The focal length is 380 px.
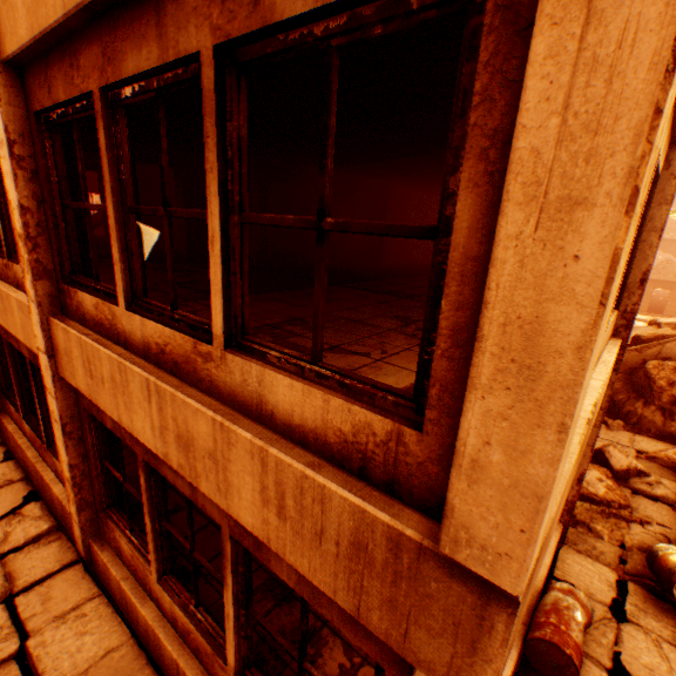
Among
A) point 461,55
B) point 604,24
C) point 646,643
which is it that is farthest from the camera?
point 646,643

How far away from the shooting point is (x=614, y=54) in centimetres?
87

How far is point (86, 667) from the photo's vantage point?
389cm

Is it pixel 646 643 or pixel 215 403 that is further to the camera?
pixel 646 643

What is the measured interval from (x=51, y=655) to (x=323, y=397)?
4.81 m

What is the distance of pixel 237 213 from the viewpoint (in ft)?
6.99

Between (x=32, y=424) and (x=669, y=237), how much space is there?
39.1 m

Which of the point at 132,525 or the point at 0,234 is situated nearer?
the point at 132,525

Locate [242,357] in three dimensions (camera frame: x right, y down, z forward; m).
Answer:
(-0.57, 0.12, 2.25)

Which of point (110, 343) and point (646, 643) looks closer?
point (110, 343)

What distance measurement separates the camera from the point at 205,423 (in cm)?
241

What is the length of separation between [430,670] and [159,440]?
92.4 inches

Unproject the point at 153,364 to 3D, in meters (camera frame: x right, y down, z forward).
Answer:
(-1.48, 0.22, 3.04)

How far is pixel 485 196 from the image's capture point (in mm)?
1219

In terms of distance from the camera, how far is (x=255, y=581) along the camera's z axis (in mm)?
4545

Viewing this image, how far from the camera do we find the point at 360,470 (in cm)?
179

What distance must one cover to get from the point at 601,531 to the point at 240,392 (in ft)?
23.4

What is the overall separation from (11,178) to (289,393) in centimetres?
392

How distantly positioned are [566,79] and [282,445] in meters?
1.86

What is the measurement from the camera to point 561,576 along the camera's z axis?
5238 mm

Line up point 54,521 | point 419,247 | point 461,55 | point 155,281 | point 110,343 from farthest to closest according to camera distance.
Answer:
point 419,247 → point 155,281 → point 54,521 → point 110,343 → point 461,55

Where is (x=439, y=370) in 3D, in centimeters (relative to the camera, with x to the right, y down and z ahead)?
(39, 13, 143)

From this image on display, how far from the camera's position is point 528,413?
1.12 meters
